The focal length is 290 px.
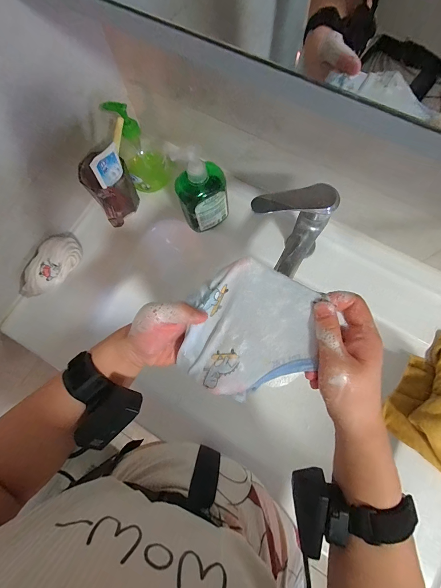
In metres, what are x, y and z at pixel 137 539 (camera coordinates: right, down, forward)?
(-0.064, 0.189, 0.221)

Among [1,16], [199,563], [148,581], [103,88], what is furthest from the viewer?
[103,88]

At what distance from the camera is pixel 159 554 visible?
21.5 centimetres

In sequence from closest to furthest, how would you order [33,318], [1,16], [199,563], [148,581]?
[148,581] < [199,563] < [1,16] < [33,318]

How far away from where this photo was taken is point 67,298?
1.867ft

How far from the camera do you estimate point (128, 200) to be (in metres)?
0.54

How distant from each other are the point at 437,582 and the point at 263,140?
2.241 ft

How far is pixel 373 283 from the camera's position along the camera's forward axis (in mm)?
535

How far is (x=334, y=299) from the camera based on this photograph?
0.27 m

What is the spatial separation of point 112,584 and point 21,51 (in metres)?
0.54

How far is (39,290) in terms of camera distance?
1.696 ft

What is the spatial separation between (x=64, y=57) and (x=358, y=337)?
51.5 cm

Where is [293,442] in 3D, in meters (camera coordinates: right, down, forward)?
(0.137, 0.277, 0.536)

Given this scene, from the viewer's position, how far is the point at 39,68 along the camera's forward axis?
375mm

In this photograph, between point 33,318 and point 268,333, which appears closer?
point 268,333

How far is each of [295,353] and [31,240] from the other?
481 millimetres

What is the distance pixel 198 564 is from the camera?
21.7cm

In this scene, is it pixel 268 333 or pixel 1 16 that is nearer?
pixel 268 333

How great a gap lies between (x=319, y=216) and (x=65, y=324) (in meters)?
0.51

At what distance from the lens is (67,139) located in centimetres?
46.6

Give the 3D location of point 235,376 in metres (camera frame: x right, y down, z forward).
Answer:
(0.014, 0.081, 0.281)

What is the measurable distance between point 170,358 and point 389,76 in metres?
0.45

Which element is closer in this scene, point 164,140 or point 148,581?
point 148,581
